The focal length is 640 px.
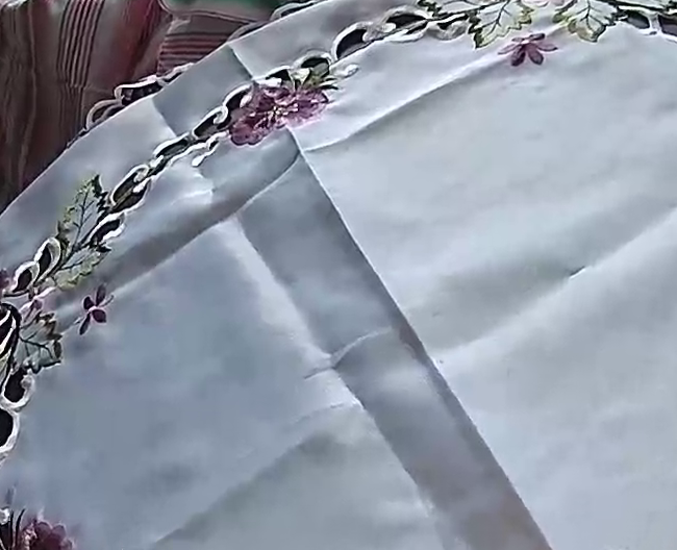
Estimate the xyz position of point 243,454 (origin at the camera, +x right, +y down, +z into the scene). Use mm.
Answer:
(-36, 66, 229)

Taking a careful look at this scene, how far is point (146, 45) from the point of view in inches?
19.08

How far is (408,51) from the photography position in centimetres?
35.5

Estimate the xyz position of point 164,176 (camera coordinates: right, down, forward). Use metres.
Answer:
(-0.104, -0.061, 0.373)

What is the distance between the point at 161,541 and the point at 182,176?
21.4 centimetres

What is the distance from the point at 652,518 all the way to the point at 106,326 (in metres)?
0.262

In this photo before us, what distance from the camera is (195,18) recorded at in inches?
17.95

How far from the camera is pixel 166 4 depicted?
459 mm

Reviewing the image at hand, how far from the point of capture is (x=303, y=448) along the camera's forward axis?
22.0 cm

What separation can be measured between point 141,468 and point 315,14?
309 millimetres

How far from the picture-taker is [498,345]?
21.4 cm

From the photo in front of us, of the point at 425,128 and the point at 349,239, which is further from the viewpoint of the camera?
the point at 425,128

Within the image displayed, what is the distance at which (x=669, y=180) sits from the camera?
9.05 inches

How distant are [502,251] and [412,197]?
5.4 centimetres

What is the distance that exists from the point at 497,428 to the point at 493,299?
0.052m

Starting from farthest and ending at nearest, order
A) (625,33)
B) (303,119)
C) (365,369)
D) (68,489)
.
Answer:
(303,119)
(625,33)
(68,489)
(365,369)

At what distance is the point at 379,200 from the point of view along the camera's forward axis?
0.284 meters

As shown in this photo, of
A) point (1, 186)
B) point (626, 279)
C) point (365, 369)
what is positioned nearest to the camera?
point (626, 279)

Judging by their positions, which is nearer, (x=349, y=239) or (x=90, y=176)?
(x=349, y=239)

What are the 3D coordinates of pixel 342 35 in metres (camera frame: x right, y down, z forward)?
(0.001, -0.154, 0.390)

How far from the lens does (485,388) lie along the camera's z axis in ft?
0.675

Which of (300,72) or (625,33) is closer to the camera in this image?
(625,33)

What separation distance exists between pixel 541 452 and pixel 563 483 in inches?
0.50
